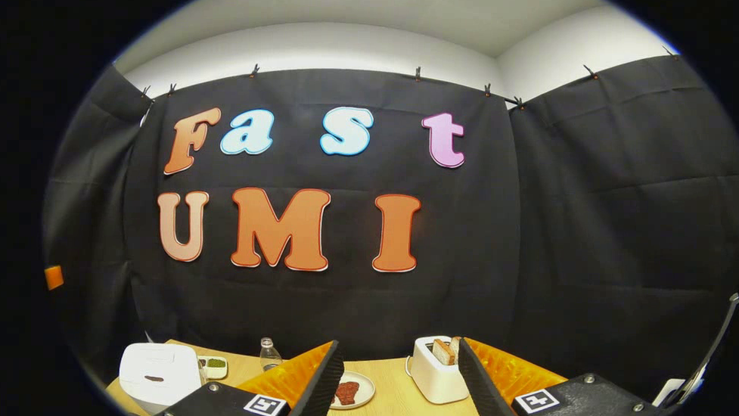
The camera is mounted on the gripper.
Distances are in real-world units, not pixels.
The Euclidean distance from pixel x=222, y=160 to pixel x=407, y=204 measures seventy-four centimetres.
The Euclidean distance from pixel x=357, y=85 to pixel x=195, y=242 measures ninety-six centimetres.
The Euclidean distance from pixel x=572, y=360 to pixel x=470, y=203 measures eighty-two centimetres.
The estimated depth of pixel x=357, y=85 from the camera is ninety-two centimetres.
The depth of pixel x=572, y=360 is forty-six centimetres.
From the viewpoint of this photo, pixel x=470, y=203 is eighty-nine centimetres away.
